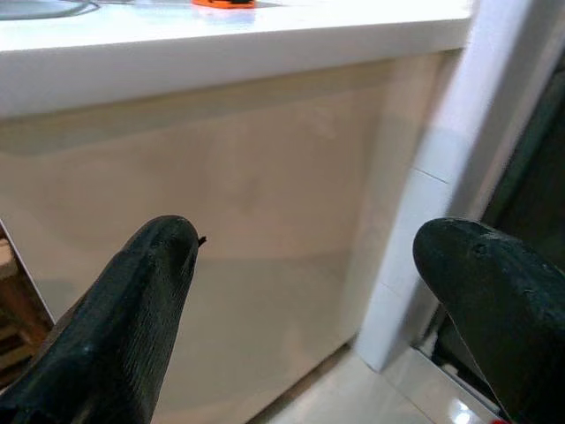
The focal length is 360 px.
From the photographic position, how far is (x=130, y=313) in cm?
6.2

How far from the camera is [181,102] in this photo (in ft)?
0.86

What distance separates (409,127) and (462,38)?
0.433 ft

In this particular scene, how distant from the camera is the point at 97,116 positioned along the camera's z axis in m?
0.23

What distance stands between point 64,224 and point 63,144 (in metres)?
0.07

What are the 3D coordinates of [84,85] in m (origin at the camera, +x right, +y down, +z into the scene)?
(-0.119, -0.073, 0.214)

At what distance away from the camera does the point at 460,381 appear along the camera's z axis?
0.88 m

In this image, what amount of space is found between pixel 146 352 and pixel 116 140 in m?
0.22

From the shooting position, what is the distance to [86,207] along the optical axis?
26.8 centimetres

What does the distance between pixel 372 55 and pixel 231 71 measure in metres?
0.16

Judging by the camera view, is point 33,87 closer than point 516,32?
Yes

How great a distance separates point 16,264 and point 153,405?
0.849ft

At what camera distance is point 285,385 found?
0.75 m

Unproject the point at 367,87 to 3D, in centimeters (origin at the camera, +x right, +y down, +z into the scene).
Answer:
(9.7, -13.6, 40.5)

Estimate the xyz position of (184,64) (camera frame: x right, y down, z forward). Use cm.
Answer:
(-6.7, -9.9, 24.5)

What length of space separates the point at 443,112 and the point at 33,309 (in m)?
0.58

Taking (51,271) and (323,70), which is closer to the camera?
(51,271)

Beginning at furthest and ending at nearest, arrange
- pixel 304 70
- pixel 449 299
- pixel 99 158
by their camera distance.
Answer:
pixel 304 70 > pixel 99 158 > pixel 449 299

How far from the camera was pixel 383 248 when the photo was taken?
0.70 meters

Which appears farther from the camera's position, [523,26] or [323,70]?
[523,26]

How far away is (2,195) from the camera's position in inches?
9.09

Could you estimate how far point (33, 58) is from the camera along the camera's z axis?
0.638 ft

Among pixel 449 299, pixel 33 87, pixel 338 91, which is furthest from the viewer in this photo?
pixel 338 91
